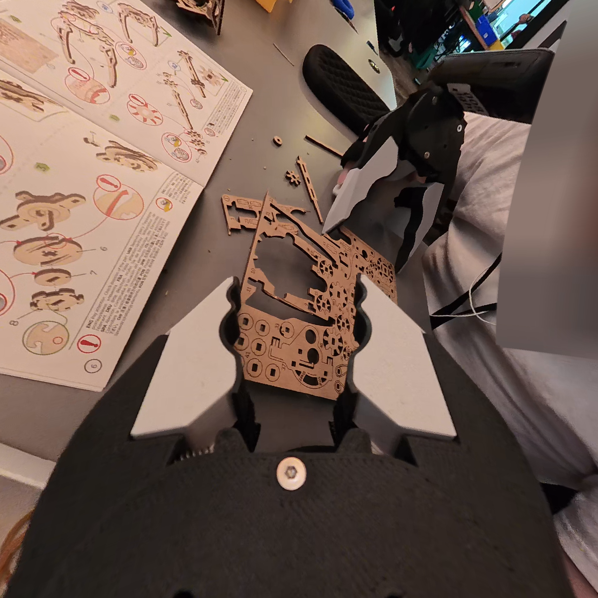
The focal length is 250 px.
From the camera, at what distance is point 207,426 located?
66mm

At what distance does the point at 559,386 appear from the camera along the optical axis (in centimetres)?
20.7

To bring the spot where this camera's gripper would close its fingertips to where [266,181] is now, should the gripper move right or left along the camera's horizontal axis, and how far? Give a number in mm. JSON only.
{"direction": "left", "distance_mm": 30}

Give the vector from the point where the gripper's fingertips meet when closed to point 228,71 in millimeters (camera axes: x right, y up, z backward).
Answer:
(-70, 213, -98)

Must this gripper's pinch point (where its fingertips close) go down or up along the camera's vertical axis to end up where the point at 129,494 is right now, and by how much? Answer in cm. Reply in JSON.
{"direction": "down", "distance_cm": 5.1}

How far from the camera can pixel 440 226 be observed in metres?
0.373

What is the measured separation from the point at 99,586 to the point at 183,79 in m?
0.298

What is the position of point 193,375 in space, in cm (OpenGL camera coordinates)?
(-3.2, -2.3, -7.6)

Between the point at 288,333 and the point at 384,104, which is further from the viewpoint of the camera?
the point at 384,104

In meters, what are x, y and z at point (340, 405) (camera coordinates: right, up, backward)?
(0.031, -0.080, -0.188)

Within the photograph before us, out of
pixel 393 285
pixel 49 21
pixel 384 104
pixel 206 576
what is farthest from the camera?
pixel 384 104

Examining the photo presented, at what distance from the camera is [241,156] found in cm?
22.4

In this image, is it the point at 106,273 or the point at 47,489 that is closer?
the point at 47,489

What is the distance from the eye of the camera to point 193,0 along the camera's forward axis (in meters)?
0.237

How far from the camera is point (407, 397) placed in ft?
0.225

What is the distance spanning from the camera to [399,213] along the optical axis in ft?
0.995

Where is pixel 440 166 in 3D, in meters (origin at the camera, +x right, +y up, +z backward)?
(0.140, 0.132, -0.249)

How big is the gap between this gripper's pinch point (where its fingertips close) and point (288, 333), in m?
0.043

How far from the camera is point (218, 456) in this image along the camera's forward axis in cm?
5.3

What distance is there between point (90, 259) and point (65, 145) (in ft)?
0.205

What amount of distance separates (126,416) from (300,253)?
0.590 feet

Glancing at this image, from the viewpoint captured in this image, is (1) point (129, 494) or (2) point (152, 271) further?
(2) point (152, 271)

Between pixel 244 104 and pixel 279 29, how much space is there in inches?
8.19

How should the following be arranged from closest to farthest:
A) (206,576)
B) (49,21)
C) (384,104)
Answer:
(206,576), (49,21), (384,104)

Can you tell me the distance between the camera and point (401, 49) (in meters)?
1.778

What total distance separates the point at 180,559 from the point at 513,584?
51mm

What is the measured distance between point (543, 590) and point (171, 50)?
350mm
